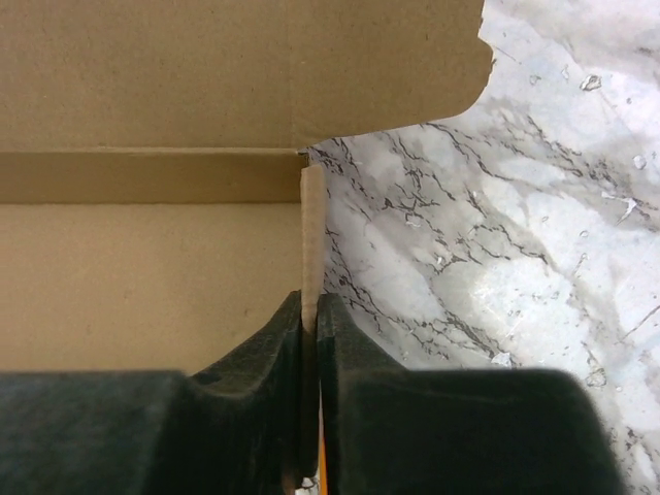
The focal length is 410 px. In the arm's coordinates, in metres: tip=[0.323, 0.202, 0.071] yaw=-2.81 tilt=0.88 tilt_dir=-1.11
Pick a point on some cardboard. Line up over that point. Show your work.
Cardboard: at (172, 107)
Spot straight below the gripper: (332, 285)
Error right in the image ≈ -0.034 m
Error up in the image ≈ 0.058 m
Image right, in the arm's axes = (cos(yaw), sin(yaw)) = (cos(-2.81), sin(-2.81)) = (-0.946, -0.326)
Image up, in the arm's axes = (-sin(yaw), cos(yaw)) = (0.326, -0.946)
Move = error right × image right + error up × image up = -0.034 × (-0.946, -0.326) + 0.058 × (0.326, -0.946) = (0.051, -0.044) m
Target = tip + move = (0.323, 0.202) + (0.051, -0.044) = (0.374, 0.158) m
Distance to move = √(0.051² + (-0.044)²) = 0.067 m
Lined up already (within 0.02 m)? 0.067 ≥ 0.02, so no
